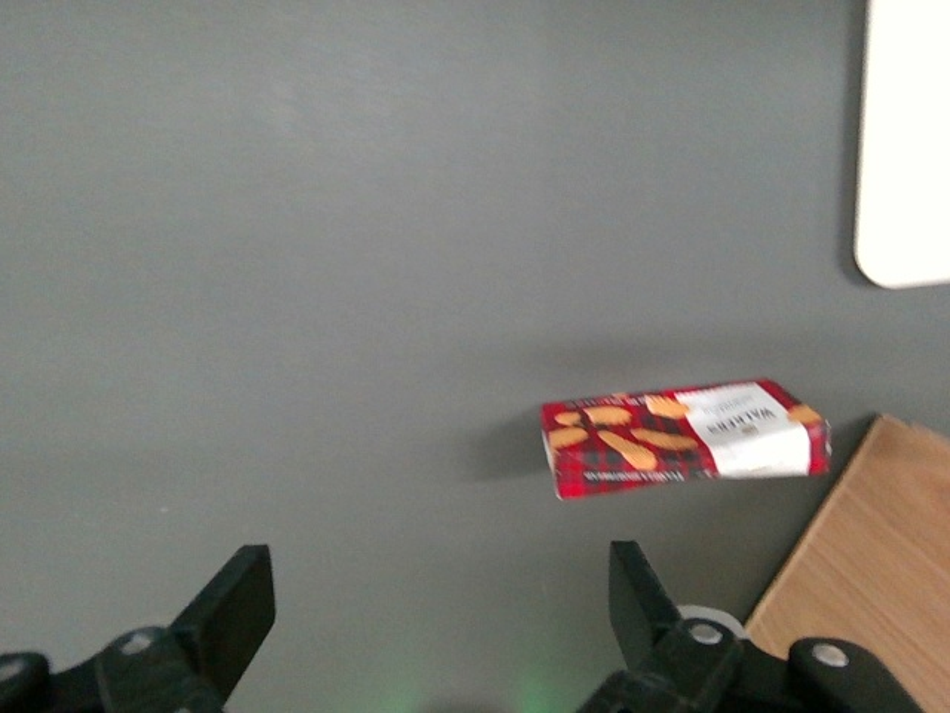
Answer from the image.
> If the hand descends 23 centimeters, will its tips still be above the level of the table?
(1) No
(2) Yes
(2)
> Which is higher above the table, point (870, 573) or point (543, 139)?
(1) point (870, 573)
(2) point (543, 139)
(1)
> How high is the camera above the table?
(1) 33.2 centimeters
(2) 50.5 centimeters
(2)
